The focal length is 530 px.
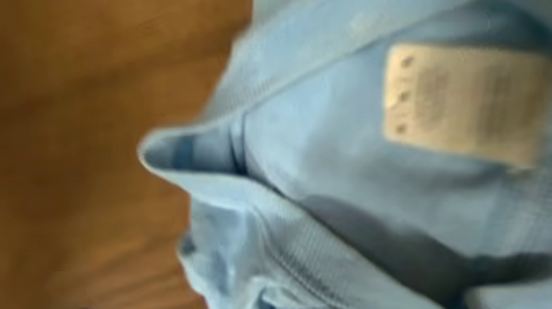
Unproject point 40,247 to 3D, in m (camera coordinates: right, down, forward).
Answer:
(-0.145, 0.057, 0.331)

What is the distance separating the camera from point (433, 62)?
0.574 feet

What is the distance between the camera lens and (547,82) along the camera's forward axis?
6.43 inches

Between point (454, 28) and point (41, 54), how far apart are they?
0.669 ft

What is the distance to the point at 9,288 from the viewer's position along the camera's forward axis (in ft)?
1.191

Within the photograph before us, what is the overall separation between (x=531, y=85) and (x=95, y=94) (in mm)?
197

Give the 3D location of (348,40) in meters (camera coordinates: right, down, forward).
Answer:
(0.025, -0.039, 0.180)

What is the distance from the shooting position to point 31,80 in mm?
282

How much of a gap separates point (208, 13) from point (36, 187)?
16.2 cm

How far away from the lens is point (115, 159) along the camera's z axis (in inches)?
10.82

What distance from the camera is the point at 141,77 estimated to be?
249 millimetres

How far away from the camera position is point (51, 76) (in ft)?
0.897

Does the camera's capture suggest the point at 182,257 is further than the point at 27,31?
No

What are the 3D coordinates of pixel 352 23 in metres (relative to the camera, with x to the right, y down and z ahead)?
(0.026, -0.044, 0.177)

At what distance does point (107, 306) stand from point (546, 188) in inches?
10.07

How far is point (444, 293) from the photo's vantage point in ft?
0.644

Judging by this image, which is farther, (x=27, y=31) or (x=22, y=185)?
(x=22, y=185)

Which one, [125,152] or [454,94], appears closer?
[454,94]

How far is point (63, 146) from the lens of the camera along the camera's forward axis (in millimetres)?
289

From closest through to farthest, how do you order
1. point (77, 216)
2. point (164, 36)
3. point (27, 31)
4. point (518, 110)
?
point (518, 110) < point (164, 36) < point (27, 31) < point (77, 216)

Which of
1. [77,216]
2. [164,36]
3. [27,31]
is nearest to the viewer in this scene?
[164,36]

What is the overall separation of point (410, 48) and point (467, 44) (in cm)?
1.8

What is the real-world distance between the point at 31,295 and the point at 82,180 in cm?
11.4
